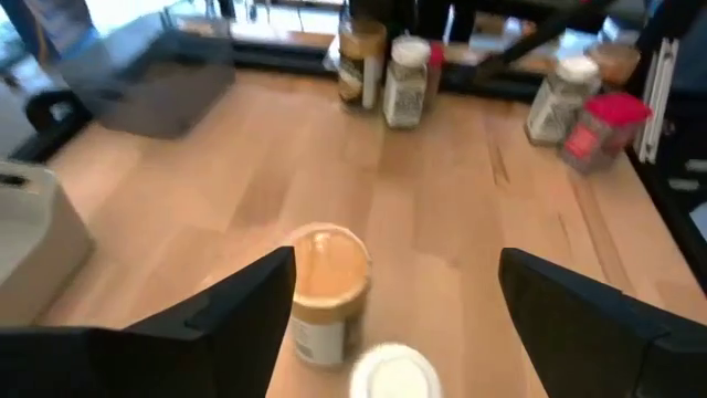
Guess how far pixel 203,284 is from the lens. 32.0cm
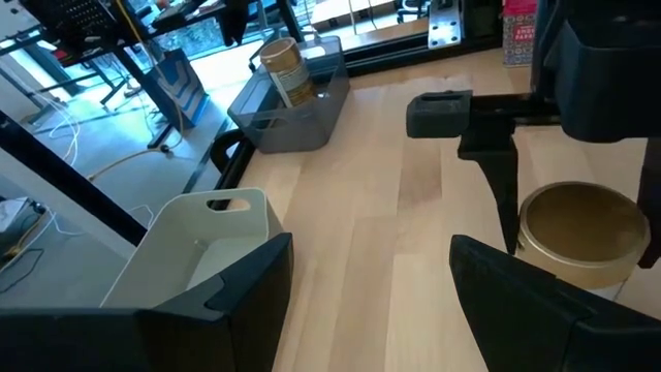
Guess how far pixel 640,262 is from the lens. 18.8cm
